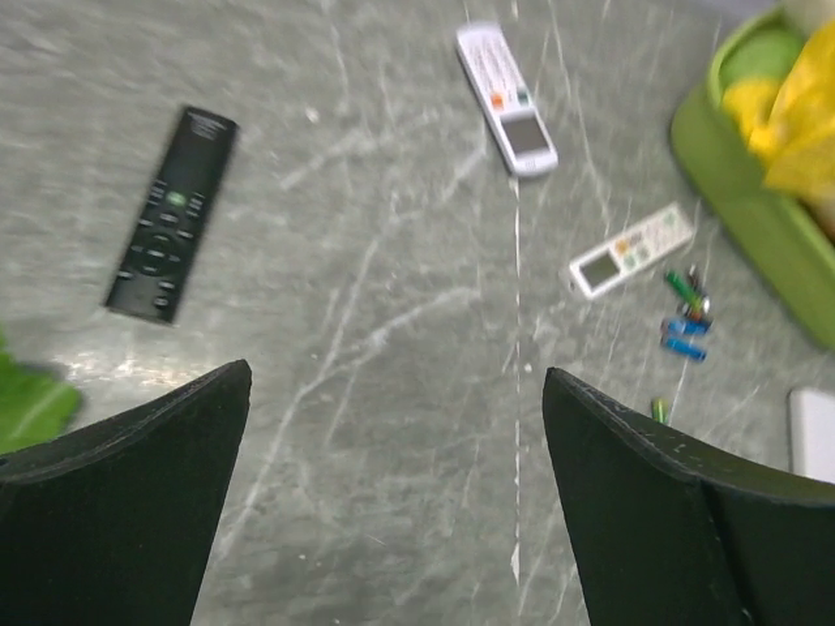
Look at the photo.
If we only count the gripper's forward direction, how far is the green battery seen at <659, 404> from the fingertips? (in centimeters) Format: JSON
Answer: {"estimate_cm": 13.3}
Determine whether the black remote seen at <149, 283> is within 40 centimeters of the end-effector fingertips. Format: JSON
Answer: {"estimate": true}
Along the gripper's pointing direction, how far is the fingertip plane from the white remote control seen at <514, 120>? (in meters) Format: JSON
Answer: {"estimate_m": 0.324}
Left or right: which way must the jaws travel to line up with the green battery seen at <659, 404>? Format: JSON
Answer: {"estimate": "right"}
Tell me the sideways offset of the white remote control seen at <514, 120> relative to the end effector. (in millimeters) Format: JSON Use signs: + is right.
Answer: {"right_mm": 86}
